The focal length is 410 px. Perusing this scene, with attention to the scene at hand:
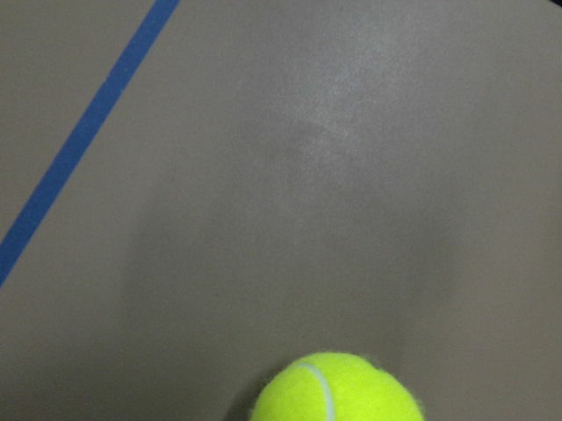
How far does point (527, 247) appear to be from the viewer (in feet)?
0.687

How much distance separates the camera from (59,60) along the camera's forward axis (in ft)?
0.594

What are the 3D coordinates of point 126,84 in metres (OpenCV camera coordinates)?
(-0.070, -0.057, 0.185)

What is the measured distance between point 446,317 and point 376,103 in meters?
0.112

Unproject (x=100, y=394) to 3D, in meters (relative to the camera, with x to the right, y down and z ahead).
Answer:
(-0.076, 0.079, 0.171)

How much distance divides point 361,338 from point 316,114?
4.30 inches

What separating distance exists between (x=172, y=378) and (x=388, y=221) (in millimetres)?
123

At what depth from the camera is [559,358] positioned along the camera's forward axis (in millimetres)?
206

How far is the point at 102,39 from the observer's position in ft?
0.607

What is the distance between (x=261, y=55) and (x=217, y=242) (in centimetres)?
9.2

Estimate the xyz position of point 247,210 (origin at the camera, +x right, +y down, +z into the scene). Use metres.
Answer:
(-0.016, 0.001, 0.188)

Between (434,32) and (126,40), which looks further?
(434,32)

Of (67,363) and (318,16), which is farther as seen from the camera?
(318,16)

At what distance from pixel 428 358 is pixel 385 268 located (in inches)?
1.87

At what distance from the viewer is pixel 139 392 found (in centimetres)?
17.3

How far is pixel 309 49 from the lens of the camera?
0.657ft

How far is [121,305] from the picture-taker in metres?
0.176

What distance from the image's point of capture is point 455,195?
20.6 centimetres

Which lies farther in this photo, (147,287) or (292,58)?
(292,58)

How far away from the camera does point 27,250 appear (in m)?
0.172

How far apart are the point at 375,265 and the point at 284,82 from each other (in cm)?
9.9
